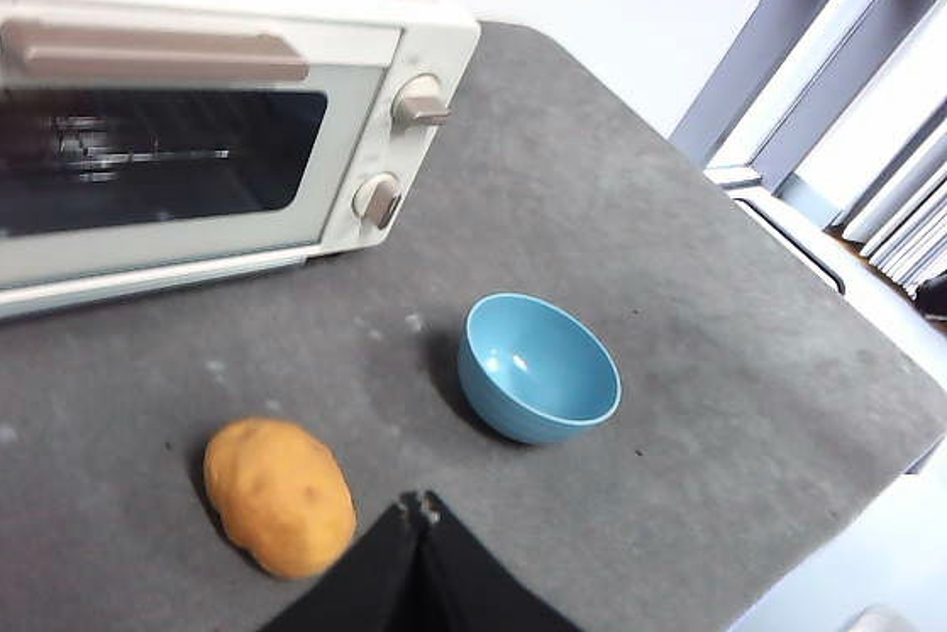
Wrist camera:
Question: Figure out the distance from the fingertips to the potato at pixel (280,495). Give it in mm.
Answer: 276 mm.

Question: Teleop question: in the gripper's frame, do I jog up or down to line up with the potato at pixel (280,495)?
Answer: Down.

